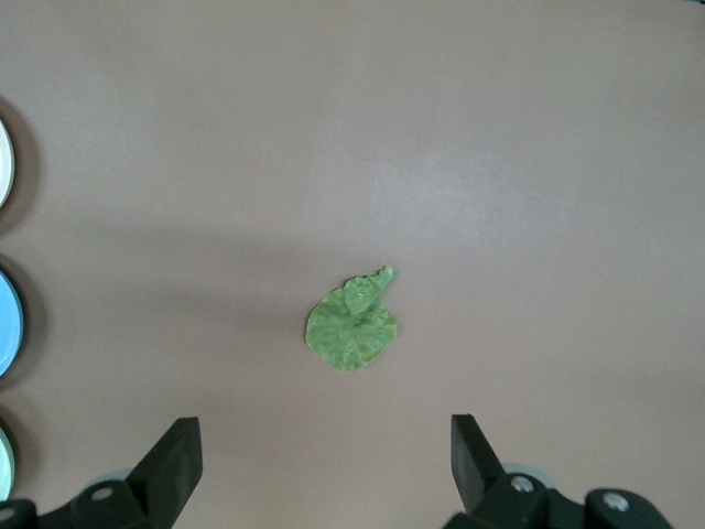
Any idea how far point [351, 294] is from point [625, 111]?
Options: 41.0 cm | 63.8 cm
41.0 cm

Give the depth of point [625, 111] relative to the camera.
Options: 17.4 cm | 52.5 cm | 30.3 cm
52.5 cm

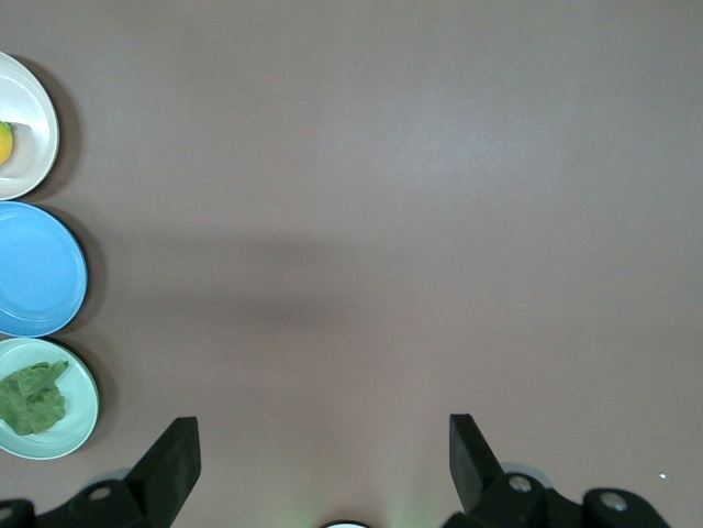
Any idea how far point [666, 30] is from point [390, 74]?
Options: 35.5 cm | 64.4 cm
35.5 cm

Give the depth of point [93, 45] relative to the camera.
Options: 12.7 cm | 6.0 cm | 26.8 cm | 56.6 cm
56.6 cm

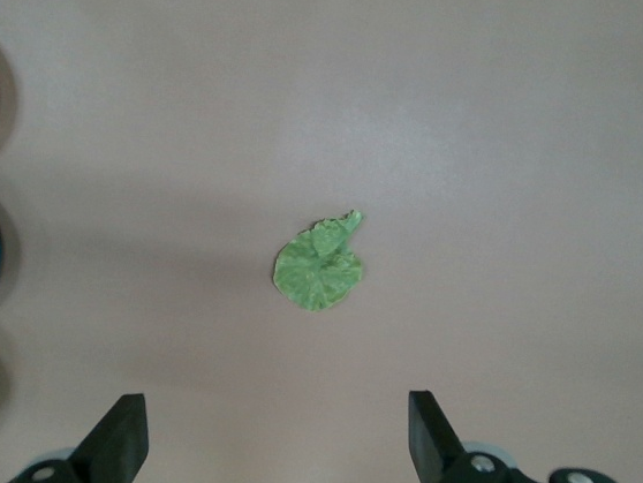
Any idea how far point [511, 314] is from point [524, 246]?
Options: 9.6 cm | 5.3 cm
9.6 cm

Give the depth of point [453, 474] relative to the camera.
Options: 16.1 cm | 10.3 cm | 6.6 cm
10.3 cm

